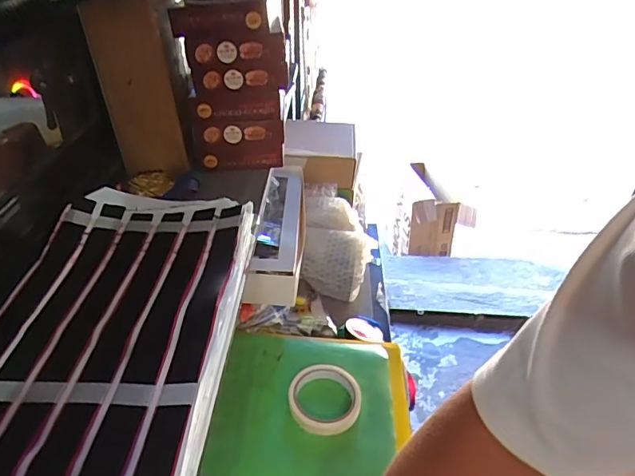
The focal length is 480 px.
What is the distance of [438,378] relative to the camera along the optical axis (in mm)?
1722

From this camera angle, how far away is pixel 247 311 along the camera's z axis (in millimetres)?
741

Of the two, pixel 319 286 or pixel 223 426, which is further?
pixel 319 286

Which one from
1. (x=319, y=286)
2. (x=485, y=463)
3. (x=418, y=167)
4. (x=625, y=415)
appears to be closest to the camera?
(x=625, y=415)

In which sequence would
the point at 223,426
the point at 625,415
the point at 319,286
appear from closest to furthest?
the point at 625,415, the point at 223,426, the point at 319,286

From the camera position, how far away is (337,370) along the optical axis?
672 mm

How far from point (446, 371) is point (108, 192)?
1472mm

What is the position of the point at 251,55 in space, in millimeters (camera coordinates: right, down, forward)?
(-87, -238, 624)

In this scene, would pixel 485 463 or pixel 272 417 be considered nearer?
pixel 485 463

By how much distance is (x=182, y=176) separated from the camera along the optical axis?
2.142 ft

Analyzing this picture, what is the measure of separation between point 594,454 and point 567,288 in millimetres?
94

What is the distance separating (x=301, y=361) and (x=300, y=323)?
4.08 inches

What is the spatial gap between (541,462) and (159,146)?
570mm

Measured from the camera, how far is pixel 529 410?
29.3cm

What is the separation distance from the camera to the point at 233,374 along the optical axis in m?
0.69

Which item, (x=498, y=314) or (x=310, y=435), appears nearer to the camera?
(x=310, y=435)

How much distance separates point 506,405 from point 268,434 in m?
0.40

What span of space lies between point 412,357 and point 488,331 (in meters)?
0.33

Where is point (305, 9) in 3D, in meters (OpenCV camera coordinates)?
(-0.039, -0.708, 1.498)

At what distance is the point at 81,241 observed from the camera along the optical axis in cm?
51.1

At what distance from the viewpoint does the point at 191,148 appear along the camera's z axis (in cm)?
67.7

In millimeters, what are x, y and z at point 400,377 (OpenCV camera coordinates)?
(116, 197, 693)

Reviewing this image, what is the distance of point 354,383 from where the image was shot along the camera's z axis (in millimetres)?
654
